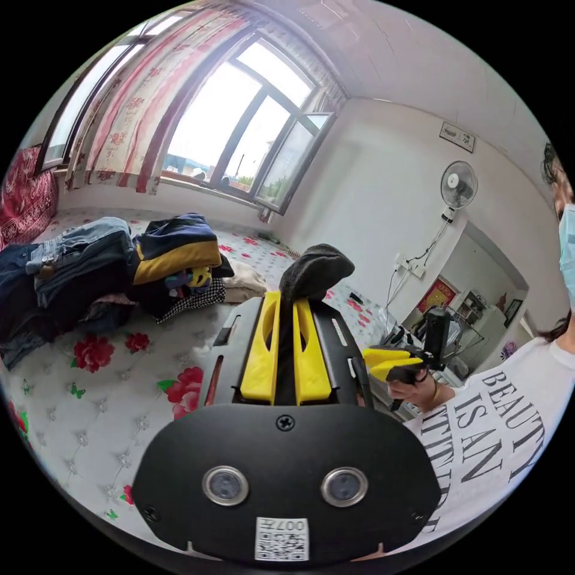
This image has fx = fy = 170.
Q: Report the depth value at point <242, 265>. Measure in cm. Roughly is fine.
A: Roughly 107 centimetres
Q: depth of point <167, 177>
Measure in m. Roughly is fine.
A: Roughly 1.26 metres
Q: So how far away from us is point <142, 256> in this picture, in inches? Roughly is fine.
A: Roughly 16 inches
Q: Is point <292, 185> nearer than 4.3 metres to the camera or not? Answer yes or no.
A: Yes
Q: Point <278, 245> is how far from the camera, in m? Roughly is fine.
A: Roughly 2.56 metres
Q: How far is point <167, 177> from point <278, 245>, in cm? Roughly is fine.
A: Roughly 179 centimetres
